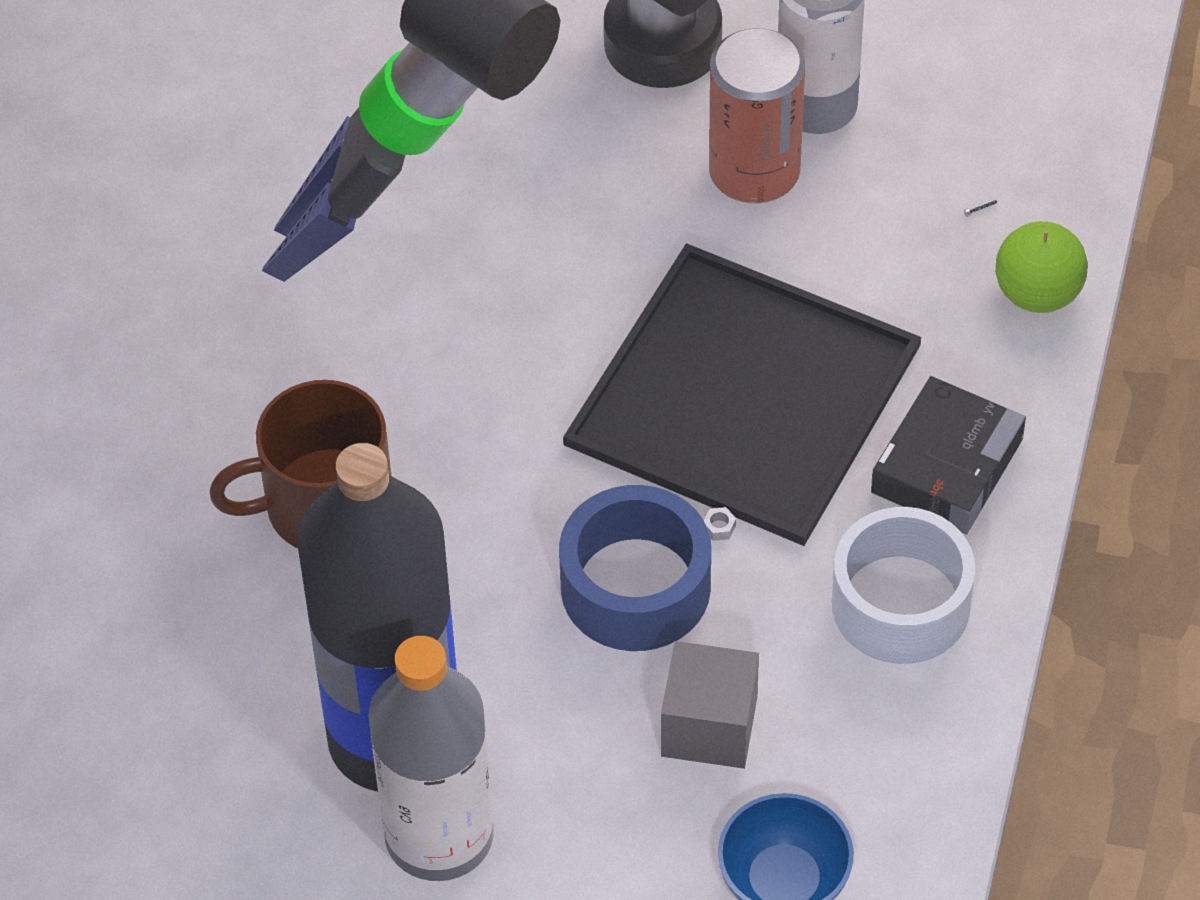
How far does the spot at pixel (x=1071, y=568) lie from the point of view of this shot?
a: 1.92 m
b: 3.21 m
b
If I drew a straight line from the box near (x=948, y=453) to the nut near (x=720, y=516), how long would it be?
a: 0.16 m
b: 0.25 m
a
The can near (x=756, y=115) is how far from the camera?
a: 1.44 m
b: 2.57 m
b
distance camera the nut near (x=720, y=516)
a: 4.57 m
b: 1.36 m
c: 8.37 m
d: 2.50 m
d
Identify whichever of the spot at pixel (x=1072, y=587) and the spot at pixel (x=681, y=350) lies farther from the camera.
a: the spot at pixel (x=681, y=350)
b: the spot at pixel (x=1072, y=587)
b
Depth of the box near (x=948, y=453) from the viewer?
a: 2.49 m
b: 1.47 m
a
